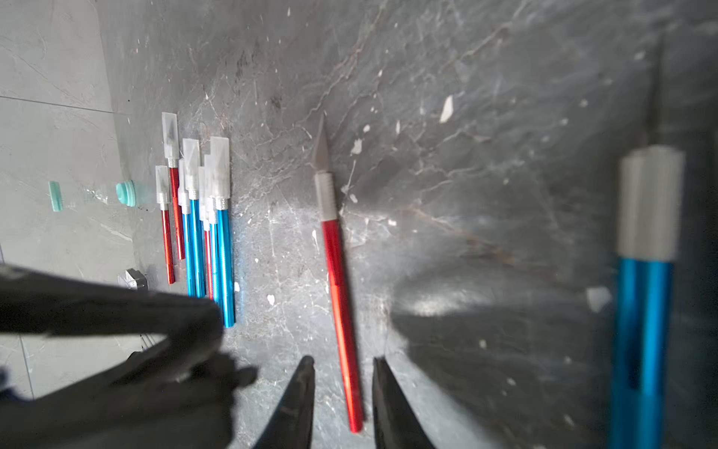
| TCP correction for the bare red carving knife at 338,271 | 5 millimeters left, 16 millimeters up. |
| horizontal and vertical end effector correction for the translucent greyish plastic protective caps at 220,163 | 90 millimeters left, 45 millimeters up. |
| end effector to the translucent greyish plastic protective caps at 220,163 axial | 113 millimeters. |
